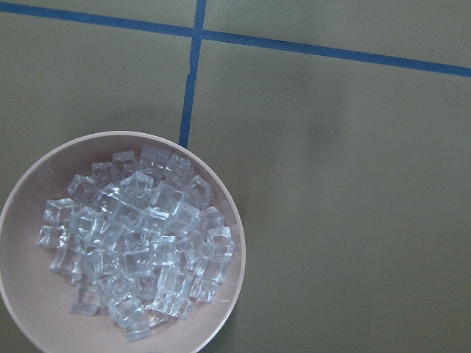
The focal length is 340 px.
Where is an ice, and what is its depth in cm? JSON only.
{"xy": [57, 209], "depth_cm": 32.0}
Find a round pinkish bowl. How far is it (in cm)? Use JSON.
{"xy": [37, 294], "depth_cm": 30.6}
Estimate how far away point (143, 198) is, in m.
0.318
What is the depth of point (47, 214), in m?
0.317
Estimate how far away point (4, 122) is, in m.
0.366
